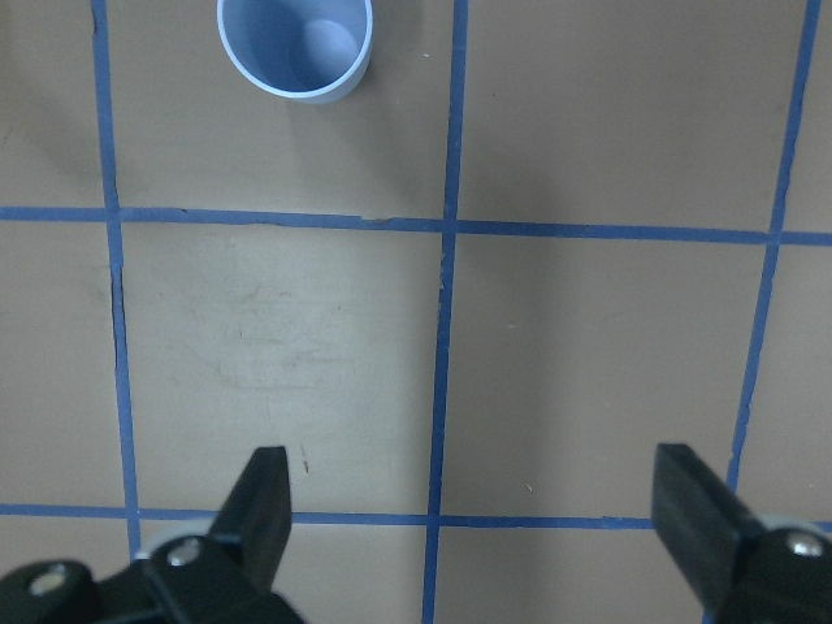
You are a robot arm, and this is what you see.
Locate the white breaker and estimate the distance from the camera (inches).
white breaker not found
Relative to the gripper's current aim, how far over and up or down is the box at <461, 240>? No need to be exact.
box not visible
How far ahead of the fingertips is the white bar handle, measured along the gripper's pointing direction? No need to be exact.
no white bar handle visible
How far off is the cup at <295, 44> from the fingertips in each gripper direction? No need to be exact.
left: 4in, then up: 6in, then forward: 11in
